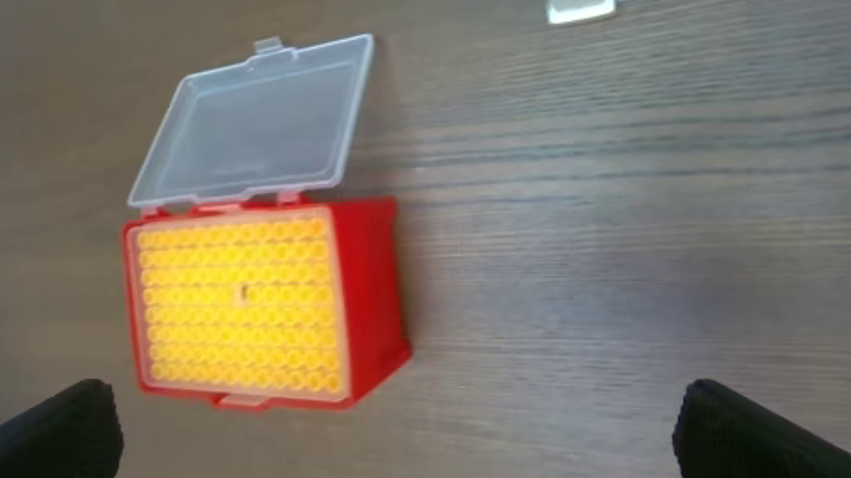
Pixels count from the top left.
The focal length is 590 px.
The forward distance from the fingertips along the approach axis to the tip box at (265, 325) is 127 millimetres.
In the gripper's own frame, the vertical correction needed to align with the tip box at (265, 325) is 92 millimetres down.
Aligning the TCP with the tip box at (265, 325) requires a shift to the left.
